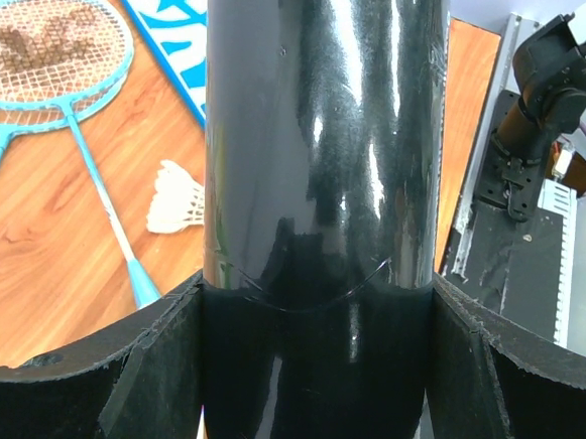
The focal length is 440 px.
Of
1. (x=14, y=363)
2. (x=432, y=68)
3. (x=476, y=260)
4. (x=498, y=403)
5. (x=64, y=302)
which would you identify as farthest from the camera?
(x=476, y=260)

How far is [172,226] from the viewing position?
39.7cm

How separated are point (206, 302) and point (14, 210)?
1.241 ft

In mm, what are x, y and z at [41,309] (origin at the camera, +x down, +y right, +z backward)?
(74, -206, -368)

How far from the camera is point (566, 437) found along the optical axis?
0.059 metres

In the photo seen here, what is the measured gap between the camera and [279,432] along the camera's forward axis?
102 millimetres

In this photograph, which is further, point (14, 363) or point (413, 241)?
point (14, 363)

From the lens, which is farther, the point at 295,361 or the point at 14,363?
the point at 14,363

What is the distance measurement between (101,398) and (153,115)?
46.3cm

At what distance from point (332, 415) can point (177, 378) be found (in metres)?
0.040

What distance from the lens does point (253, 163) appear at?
10.0 cm

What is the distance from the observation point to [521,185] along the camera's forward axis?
0.480 m

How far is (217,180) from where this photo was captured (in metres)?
0.108

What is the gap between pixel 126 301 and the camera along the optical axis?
37.8cm

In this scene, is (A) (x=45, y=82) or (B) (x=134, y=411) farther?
(A) (x=45, y=82)

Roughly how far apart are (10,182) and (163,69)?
0.672 ft

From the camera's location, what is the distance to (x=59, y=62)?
50.8cm

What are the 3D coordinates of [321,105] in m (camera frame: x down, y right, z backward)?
(-0.025, 0.006, -0.094)

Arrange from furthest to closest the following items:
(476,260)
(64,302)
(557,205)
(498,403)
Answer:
1. (557,205)
2. (476,260)
3. (64,302)
4. (498,403)

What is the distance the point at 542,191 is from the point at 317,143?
49.0 cm

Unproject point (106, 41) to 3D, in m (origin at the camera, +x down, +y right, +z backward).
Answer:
(-0.212, -0.222, -0.536)

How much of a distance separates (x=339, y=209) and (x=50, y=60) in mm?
528

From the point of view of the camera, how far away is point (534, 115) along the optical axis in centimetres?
44.1
